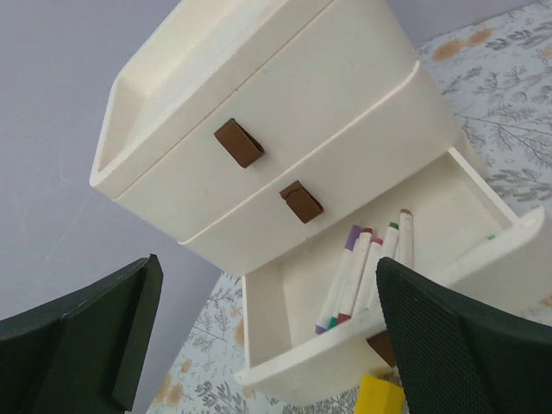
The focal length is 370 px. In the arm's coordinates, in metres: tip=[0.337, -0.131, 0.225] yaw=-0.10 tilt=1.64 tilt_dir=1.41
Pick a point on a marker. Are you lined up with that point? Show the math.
Marker: pixel (328, 315)
Spot straight below the gripper: (460, 400)
Error right in the image ≈ -0.091 m
Error up in the image ≈ 0.093 m
Image right, in the arm's axes = (cos(yaw), sin(yaw)) = (cos(-0.10), sin(-0.10)) = (0.995, -0.100)
Image up, in the arm's axes = (-sin(yaw), cos(yaw)) = (0.100, 0.995)
Move = error right × image right + error up × image up = -0.091 × (0.995, -0.100) + 0.093 × (0.100, 0.995) = (-0.081, 0.102) m
New position = tip + move = (0.337, -0.131) + (-0.081, 0.102) = (0.256, -0.029) m
Distance to move = √((-0.081)² + 0.102²) = 0.130 m
Lined up (within 0.02 m)? 0.130 ≥ 0.02, so no
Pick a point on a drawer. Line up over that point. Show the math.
Drawer: pixel (299, 99)
Spot straight below the gripper: (460, 400)
Error right in the image ≈ 0.009 m (as if seen from straight overhead; perspective puts the point's pixel left of the landing spot)
Error up in the image ≈ 0.151 m
Image right, in the arm's axes = (cos(yaw), sin(yaw)) = (cos(-0.10), sin(-0.10)) = (0.995, -0.100)
Image up, in the arm's axes = (-sin(yaw), cos(yaw)) = (0.100, 0.995)
Move = error right × image right + error up × image up = 0.009 × (0.995, -0.100) + 0.151 × (0.100, 0.995) = (0.024, 0.149) m
New position = tip + move = (0.337, -0.131) + (0.024, 0.149) = (0.361, 0.018) m
Distance to move = √(0.024² + 0.149²) = 0.151 m
Lined up already (within 0.02 m)? 0.151 ≥ 0.02, so no
